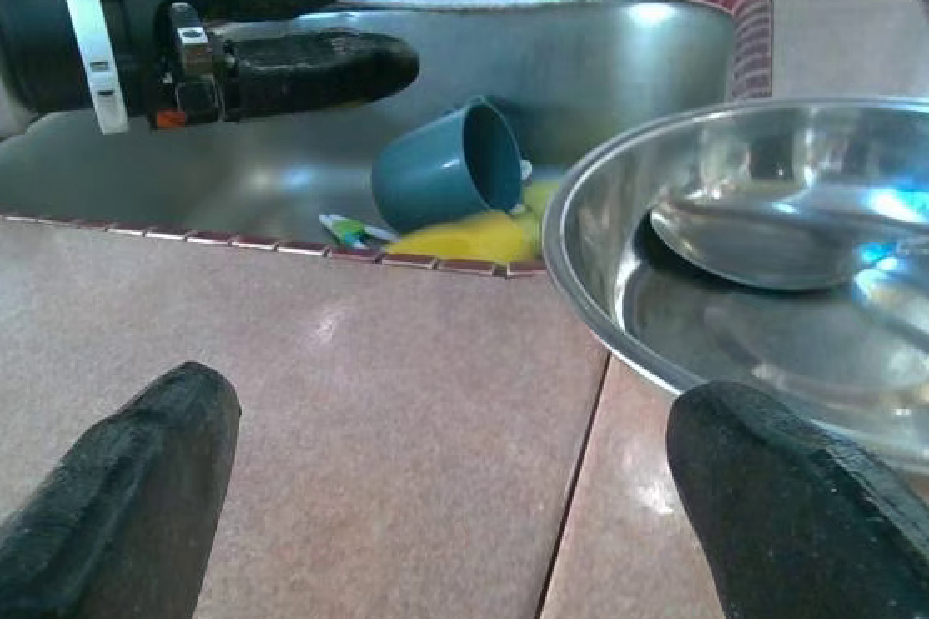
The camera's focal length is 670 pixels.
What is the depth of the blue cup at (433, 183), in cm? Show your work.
Physical span ≈ 11.0 cm
Opposite edges: (379, 211), (516, 142)
Span in the image = √((516 − 379)² + (211 − 142)²) = 153 px
Depth = focal length × physical span / span in the image = 670 × 11.0 / 153 = 48.2 cm
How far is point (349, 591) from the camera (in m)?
0.138
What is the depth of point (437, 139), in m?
0.455
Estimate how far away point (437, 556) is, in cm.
14.0
